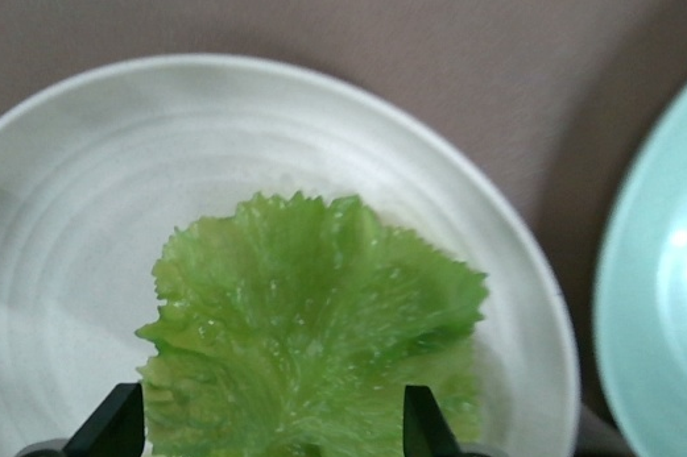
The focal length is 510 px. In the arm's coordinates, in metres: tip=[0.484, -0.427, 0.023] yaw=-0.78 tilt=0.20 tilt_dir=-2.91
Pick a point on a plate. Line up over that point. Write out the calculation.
Plate: at (23, 236)
Going straight down, the gripper lands at: (272, 419)
Offset right in the image: about -0.088 m
Offset up in the image: about 0.056 m
Image right, in the arm's axes = (cos(yaw), sin(yaw)) = (cos(-0.78), sin(-0.78)) = (0.711, -0.703)
Image up, in the arm's axes = (-sin(yaw), cos(yaw)) = (0.703, 0.711)
Move = offset right * image right + offset up * image up = -0.088 * (0.711, -0.703) + 0.056 * (0.703, 0.711) = (-0.023, 0.102) m
Target = tip + move = (0.484, -0.427) + (-0.023, 0.102) = (0.461, -0.325) m
Length of the move = sqrt((-0.023)^2 + 0.102^2) = 0.105 m
Lined up before moving (within 0.02 m)? 0.105 >= 0.02, so no
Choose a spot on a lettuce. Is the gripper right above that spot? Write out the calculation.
Lettuce: at (307, 360)
Going straight down, the gripper lands at: (272, 419)
Offset right in the image: about 0.012 m
Offset up in the image: about 0.023 m
Image right, in the arm's axes = (cos(yaw), sin(yaw)) = (cos(-0.78), sin(-0.78)) = (0.711, -0.703)
Image up, in the arm's axes = (-sin(yaw), cos(yaw)) = (0.703, 0.711)
Move = offset right * image right + offset up * image up = 0.012 * (0.711, -0.703) + 0.023 * (0.703, 0.711) = (0.025, 0.008) m
Target = tip + move = (0.484, -0.427) + (0.025, 0.008) = (0.509, -0.419) m
Length of the move = sqrt(0.025^2 + 0.008^2) = 0.026 m
Lined up (within 0.02 m)? 0.026 >= 0.02, so no
